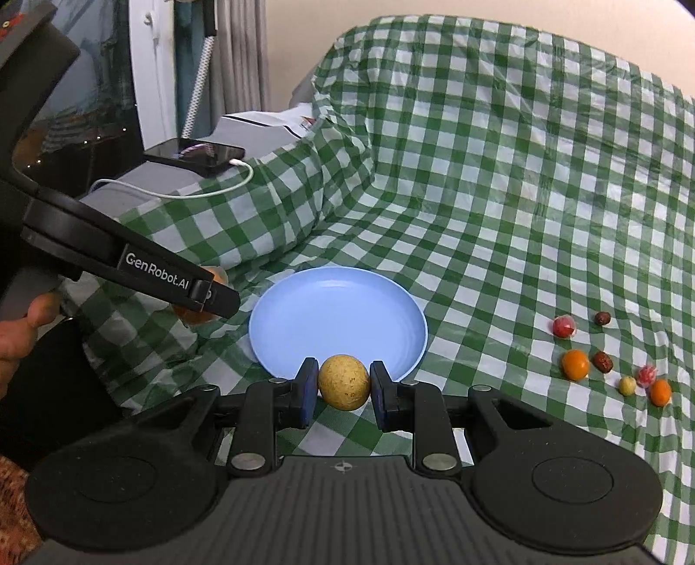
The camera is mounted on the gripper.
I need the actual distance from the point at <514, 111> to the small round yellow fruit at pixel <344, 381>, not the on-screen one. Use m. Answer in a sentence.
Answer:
The actual distance between the point at <514, 111> and the small round yellow fruit at pixel <344, 381> is close to 0.630 m.
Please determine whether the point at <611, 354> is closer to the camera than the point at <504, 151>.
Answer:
Yes
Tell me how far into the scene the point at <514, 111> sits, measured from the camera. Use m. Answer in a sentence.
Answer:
The scene depth at the point at <514, 111> is 0.501 m.
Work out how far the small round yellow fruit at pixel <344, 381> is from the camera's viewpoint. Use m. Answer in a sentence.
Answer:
The small round yellow fruit at pixel <344, 381> sits 0.125 m from the camera.
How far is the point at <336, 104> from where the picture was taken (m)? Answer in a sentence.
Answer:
The estimated depth of the point at <336, 104> from the camera is 0.636 m.
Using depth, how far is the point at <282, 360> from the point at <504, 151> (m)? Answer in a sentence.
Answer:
A string stretched from the point at <282, 360> to the point at <504, 151> would measure 0.550 m.
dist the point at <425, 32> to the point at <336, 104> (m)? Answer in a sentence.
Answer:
distance from the point at <425, 32> to the point at <336, 104> is roughly 0.265 m
